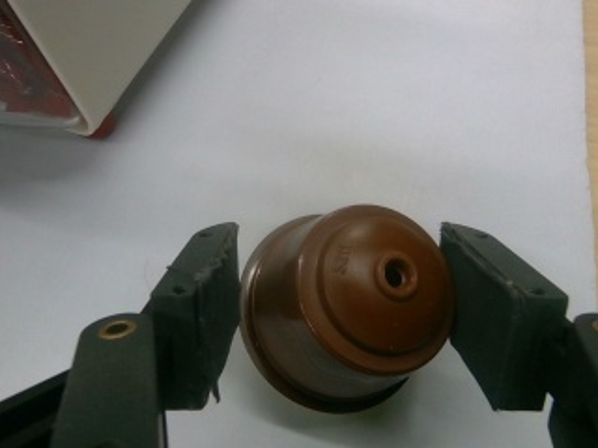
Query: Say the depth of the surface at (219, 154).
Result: 16.3 cm.
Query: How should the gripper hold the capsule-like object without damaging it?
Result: Squeeze it gently by its sides, so the thin-looking shell isn't crushed.
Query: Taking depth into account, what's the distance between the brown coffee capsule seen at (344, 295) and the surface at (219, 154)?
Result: 10.4 cm.
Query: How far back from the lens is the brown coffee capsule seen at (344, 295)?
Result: 7.7 cm.
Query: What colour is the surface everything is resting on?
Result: White, slightly bluish
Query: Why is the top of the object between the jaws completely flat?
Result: It isn't flat; it's domed.
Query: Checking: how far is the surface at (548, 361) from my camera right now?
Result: 7.0 cm.
